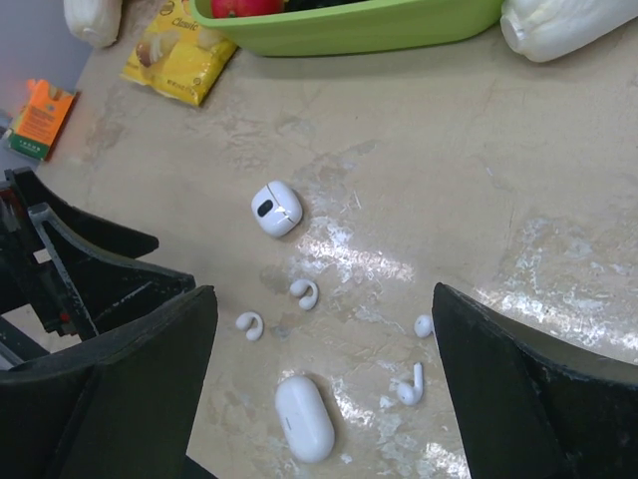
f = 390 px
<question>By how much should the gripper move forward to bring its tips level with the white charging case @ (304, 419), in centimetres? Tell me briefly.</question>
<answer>0.8 cm.</answer>
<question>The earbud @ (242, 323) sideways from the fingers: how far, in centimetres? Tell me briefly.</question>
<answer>Just about 7.7 cm left.</answer>
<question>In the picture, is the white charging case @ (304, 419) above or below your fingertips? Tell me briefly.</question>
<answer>In the picture, the white charging case @ (304, 419) is below the fingertips.</answer>
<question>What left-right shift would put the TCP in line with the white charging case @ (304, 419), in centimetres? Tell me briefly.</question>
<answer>Should be 1.6 cm left.</answer>
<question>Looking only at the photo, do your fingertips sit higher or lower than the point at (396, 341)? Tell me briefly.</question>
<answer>The fingertips are higher in the photo.</answer>
